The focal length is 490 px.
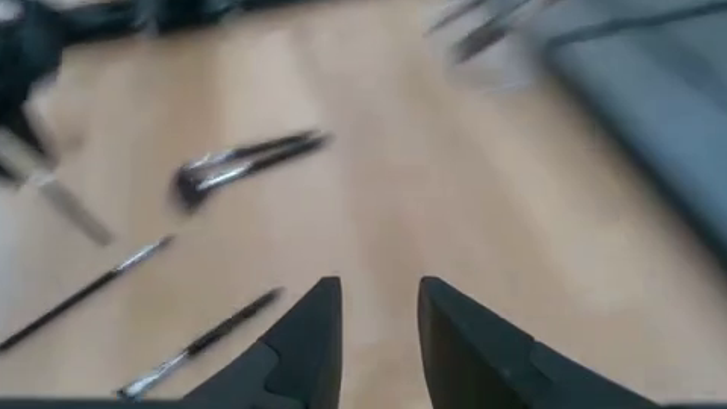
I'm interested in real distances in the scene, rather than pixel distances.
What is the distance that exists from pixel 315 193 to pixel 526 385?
1.218ft

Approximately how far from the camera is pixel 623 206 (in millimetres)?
411

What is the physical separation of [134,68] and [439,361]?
0.575m

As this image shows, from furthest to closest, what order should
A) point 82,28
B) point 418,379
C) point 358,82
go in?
point 82,28 → point 358,82 → point 418,379

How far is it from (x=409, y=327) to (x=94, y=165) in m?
0.334

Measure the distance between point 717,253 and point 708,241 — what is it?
1.1 cm

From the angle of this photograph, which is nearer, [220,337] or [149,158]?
[220,337]

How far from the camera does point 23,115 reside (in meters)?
0.320

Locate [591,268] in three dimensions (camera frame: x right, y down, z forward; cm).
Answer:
(16.8, 4.8, 37.5)

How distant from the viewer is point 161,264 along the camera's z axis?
38.3cm

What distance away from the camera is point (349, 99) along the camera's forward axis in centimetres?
50.8

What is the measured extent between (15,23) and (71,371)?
22.7cm

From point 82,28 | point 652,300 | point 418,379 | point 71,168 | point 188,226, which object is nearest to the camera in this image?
point 418,379

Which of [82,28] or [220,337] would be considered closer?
[220,337]

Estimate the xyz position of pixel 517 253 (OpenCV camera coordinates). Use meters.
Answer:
(0.116, 0.038, 0.385)

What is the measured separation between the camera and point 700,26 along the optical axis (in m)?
2.108

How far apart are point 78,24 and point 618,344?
67.0 centimetres

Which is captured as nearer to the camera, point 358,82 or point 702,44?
point 358,82

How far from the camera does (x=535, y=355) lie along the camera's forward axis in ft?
0.238

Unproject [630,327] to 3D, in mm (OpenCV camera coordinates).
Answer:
(181, 84, 344)

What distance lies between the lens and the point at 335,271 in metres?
0.376

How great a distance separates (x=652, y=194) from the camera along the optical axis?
0.418 m

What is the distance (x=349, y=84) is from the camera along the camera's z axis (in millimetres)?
525
